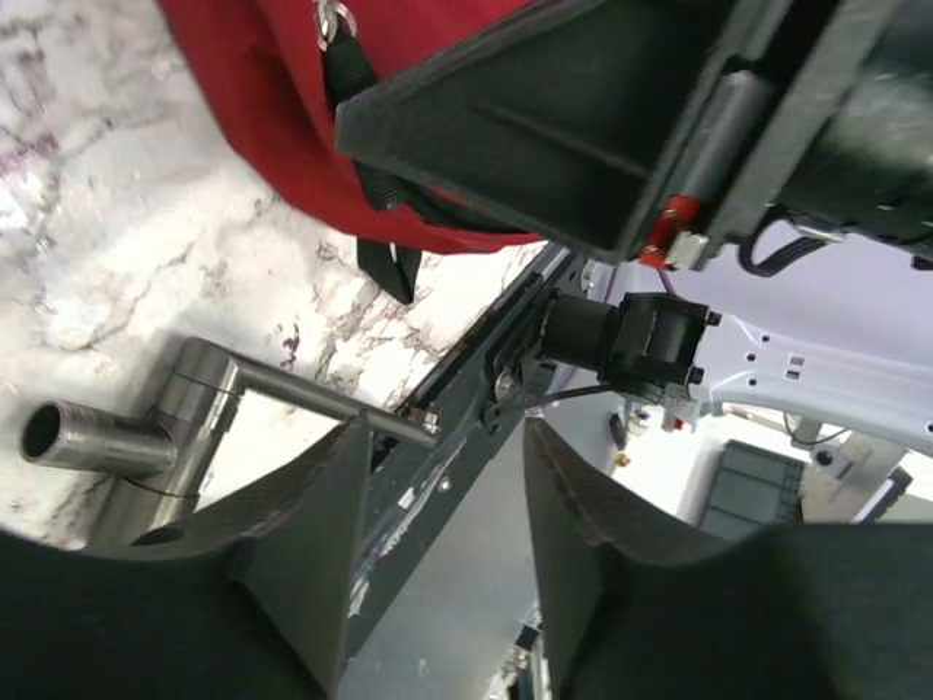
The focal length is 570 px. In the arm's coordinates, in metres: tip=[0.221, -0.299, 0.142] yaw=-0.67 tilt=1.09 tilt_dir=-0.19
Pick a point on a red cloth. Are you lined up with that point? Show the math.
Red cloth: at (251, 50)
Spot straight below the gripper: (152, 333)
Gap right in the image: about 0.043 m
Gap up in the image: about 0.093 m
Image right, in the arm's axes = (cos(yaw), sin(yaw)) = (cos(-0.67), sin(-0.67)) = (0.784, -0.621)
Image up, in the arm's axes = (-sin(yaw), cos(yaw)) = (0.621, 0.784)
Move = gap right * image right + gap up * image up = 0.043 * (0.784, -0.621) + 0.093 * (0.621, 0.784) = (0.091, 0.046) m
New position = tip + move = (0.221, -0.299) + (0.091, 0.046) = (0.312, -0.253) m
Length of the move = sqrt(0.091^2 + 0.046^2) = 0.102 m
Lined up (within 0.02 m)? 0.102 >= 0.02, so no
